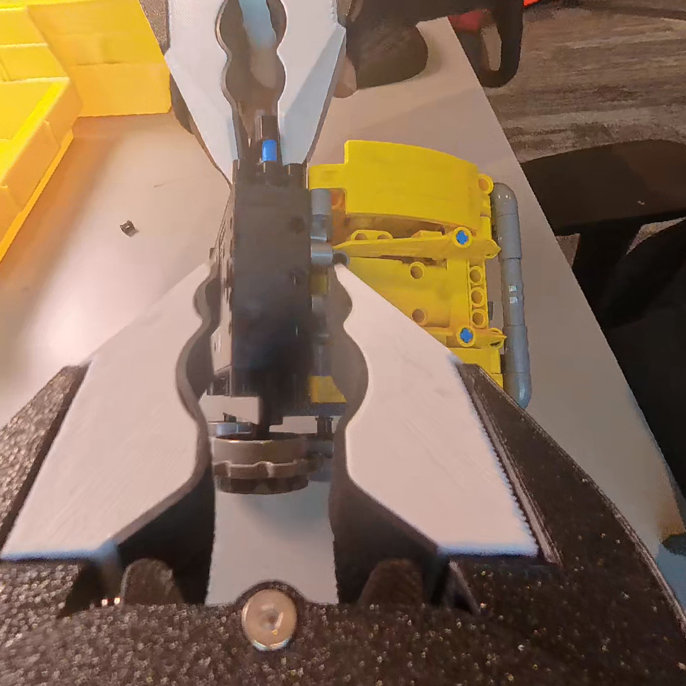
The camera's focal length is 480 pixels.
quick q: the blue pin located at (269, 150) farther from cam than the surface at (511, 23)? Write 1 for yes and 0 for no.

0

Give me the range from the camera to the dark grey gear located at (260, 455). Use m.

The depth is 0.136 m.

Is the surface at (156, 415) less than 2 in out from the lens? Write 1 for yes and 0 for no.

0

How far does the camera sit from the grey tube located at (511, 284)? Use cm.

Somewhere near 17.6 cm.

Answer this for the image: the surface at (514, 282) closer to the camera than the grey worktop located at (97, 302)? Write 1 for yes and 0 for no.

1

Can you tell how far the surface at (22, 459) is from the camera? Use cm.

I'd say 7.0 cm.

